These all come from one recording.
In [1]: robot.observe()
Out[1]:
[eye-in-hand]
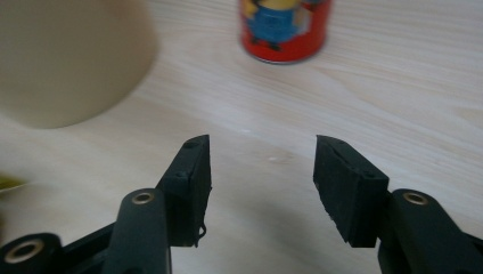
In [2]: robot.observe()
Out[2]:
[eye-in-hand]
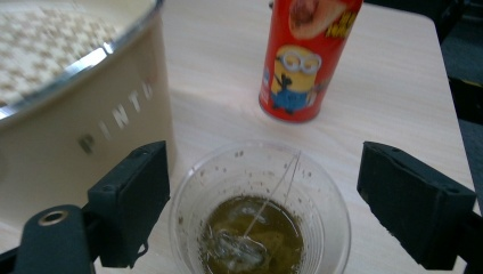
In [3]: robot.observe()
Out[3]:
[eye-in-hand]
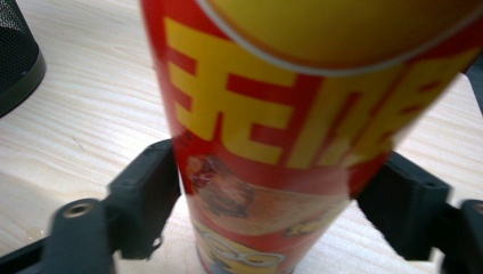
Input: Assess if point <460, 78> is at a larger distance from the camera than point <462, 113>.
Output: Yes
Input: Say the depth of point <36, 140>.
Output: 0.204 m
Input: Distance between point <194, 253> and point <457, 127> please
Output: 0.276 m
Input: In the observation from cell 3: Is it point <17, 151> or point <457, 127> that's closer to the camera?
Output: Point <17, 151>
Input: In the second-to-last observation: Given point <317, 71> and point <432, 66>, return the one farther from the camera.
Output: Point <432, 66>
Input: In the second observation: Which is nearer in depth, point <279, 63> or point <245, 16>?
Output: Point <279, 63>
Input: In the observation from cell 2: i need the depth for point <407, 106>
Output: 0.279 m
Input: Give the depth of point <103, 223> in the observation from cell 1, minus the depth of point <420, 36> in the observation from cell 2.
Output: -0.253 m
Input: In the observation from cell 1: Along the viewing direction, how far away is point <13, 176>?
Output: 0.152 m
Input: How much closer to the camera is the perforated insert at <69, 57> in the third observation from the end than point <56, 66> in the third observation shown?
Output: 0.137 m
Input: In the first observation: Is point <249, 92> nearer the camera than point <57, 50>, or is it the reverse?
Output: Point <57, 50>
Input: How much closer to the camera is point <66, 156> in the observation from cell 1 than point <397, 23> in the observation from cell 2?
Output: 0.252 m
